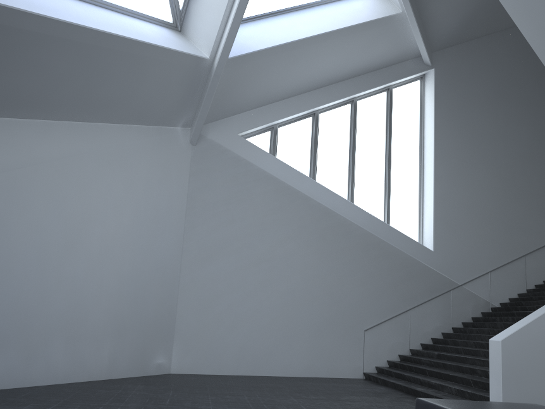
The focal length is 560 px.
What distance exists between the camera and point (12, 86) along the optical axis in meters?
8.94

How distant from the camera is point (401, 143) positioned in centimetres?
1763

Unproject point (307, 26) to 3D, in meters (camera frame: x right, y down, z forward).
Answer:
(0.88, -4.49, 14.20)

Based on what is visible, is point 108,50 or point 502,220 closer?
point 108,50

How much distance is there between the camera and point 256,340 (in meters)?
14.0

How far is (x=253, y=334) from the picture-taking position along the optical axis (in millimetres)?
13985

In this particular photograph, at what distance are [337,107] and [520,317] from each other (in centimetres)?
769

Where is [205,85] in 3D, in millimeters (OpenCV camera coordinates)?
(-1559, -2791, 13133)

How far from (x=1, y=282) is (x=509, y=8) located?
992 centimetres

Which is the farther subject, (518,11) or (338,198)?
(338,198)

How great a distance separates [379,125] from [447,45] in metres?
3.64

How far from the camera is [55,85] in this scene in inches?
379

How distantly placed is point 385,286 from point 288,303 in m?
3.08

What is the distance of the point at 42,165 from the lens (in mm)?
9712

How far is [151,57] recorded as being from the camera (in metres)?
11.0

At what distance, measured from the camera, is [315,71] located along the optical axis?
15250 millimetres

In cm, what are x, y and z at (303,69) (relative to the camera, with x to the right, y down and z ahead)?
(83, -358, 1487)

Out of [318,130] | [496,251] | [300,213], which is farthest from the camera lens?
[496,251]

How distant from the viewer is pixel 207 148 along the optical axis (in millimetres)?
14316

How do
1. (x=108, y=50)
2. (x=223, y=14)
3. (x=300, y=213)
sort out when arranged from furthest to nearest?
1. (x=300, y=213)
2. (x=223, y=14)
3. (x=108, y=50)

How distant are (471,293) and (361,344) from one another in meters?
4.21

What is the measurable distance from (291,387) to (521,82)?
13.8 m

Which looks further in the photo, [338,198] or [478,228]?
[478,228]
